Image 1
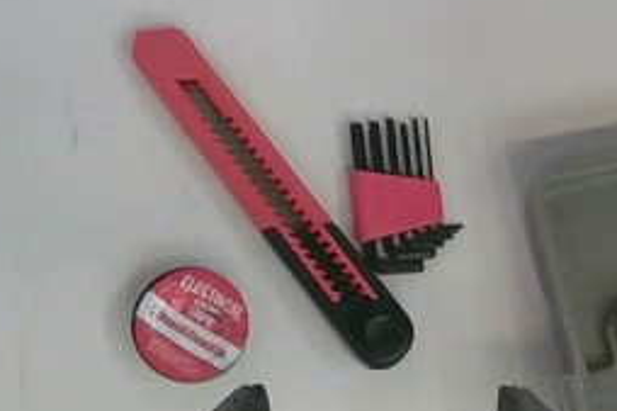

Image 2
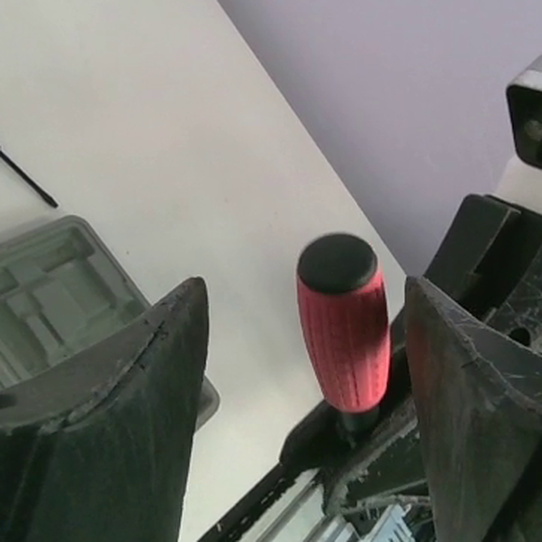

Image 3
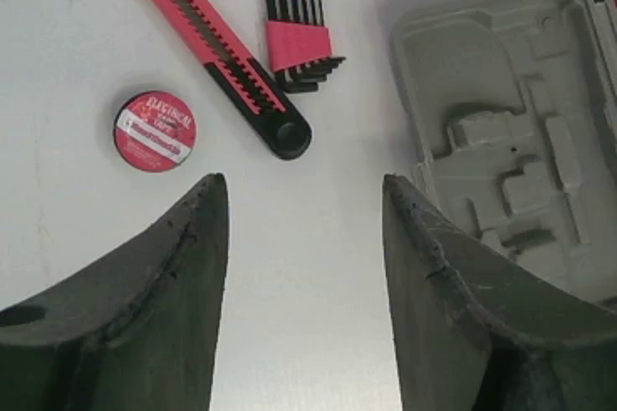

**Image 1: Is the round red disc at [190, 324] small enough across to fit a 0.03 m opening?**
no

